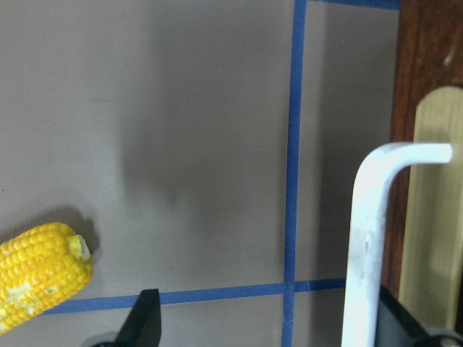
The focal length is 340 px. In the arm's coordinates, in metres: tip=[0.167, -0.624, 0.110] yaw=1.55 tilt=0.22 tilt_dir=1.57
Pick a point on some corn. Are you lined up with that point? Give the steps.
Corn: pixel (45, 263)
Where the gripper would land: (218, 232)
Offset right in the image ≈ -0.114 m
Offset up in the image ≈ 0.002 m
Image right, in the arm's axes = (cos(yaw), sin(yaw)) = (cos(1.55), sin(1.55)) = (0.021, 1.000)
Image up, in the arm's axes = (-sin(yaw), cos(yaw)) = (-1.000, 0.021)
Move = offset right · image right + offset up · image up = -0.114 · (0.021, 1.000) + 0.002 · (-1.000, 0.021) = (-0.004, -0.114) m
Target = tip + move = (0.167, -0.624) + (-0.004, -0.114) = (0.163, -0.738) m
Length of the move = √((-0.004)² + (-0.114)²) = 0.114 m
Lined up (within 0.02 m)? 0.114 ≥ 0.02, so no
